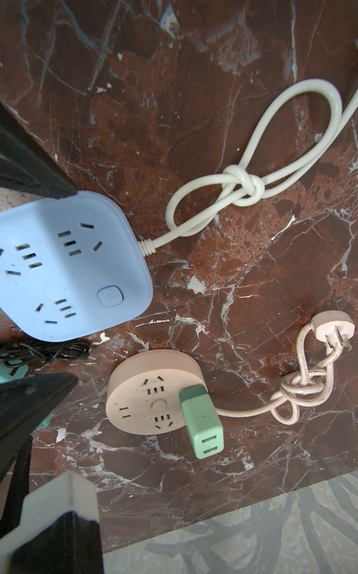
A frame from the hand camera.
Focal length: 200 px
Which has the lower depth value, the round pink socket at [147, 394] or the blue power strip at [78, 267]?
the blue power strip

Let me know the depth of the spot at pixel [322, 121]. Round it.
approximately 15 centimetres

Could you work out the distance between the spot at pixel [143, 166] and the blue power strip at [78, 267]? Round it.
approximately 8 centimetres

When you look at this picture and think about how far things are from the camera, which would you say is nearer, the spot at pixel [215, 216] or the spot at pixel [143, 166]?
the spot at pixel [143, 166]

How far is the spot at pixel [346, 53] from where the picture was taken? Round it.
approximately 14 centimetres

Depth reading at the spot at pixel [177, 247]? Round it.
approximately 17 centimetres

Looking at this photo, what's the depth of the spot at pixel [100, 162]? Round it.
approximately 14 centimetres

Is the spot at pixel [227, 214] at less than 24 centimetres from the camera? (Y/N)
Y

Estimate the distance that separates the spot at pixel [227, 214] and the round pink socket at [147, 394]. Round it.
approximately 19 centimetres

